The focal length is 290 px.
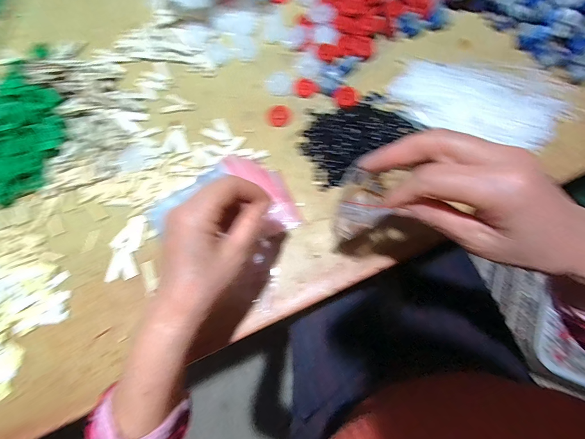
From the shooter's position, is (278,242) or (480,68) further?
(480,68)

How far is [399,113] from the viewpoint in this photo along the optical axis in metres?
0.392

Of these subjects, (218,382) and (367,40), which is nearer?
(367,40)

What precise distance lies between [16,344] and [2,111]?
1.000 ft

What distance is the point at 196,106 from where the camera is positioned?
421 mm

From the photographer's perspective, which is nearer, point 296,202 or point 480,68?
point 296,202

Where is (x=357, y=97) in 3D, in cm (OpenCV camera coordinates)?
(8.9, -16.7, 40.4)

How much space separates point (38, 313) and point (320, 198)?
0.355m

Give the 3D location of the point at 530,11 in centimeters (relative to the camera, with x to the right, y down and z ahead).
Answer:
(32.4, -28.4, 40.2)

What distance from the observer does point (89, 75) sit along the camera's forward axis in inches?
16.68

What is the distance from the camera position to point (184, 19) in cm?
44.3

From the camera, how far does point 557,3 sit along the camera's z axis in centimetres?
38.8

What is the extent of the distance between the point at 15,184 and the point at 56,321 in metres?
0.192

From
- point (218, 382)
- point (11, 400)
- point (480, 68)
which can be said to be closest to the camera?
point (11, 400)

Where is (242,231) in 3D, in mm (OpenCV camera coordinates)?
(-41, 9, 242)

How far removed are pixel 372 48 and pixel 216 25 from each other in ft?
0.788

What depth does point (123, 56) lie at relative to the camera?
446mm

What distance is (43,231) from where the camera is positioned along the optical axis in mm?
373

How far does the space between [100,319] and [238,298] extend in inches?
6.37

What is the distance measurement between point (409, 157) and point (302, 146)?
0.706 feet

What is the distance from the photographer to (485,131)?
377 mm

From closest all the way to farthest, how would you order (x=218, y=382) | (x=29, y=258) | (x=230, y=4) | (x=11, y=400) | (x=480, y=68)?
(x=11, y=400) → (x=29, y=258) → (x=480, y=68) → (x=230, y=4) → (x=218, y=382)

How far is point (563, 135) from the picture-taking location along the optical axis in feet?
1.221
